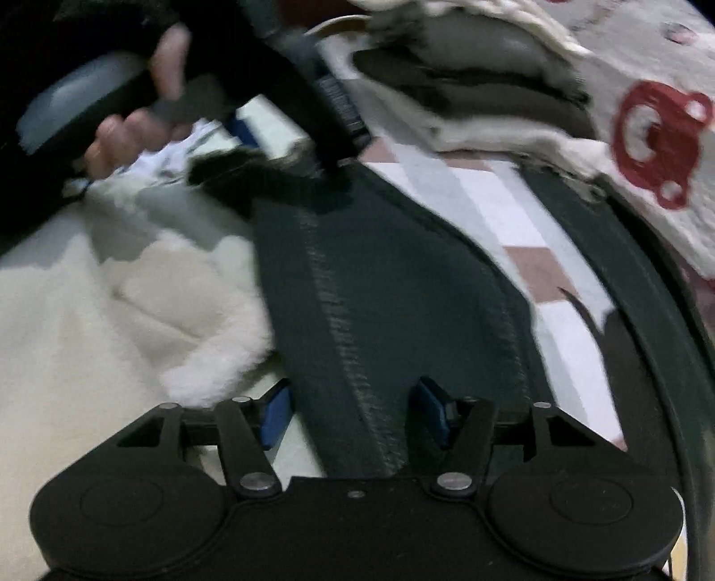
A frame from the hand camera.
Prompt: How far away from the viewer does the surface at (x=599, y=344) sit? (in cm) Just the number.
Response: 25.5

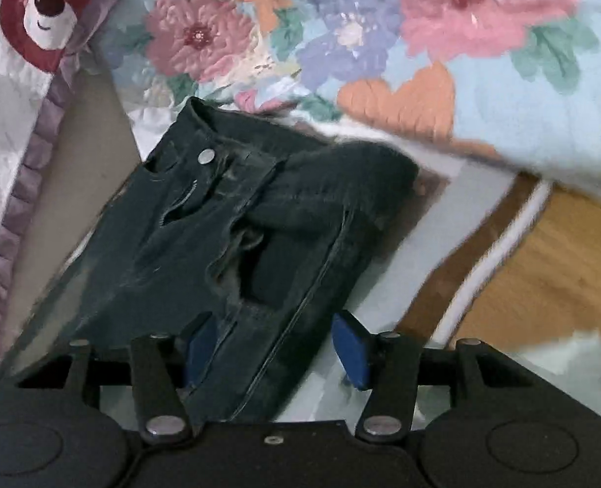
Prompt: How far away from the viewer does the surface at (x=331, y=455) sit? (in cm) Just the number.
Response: 5.1

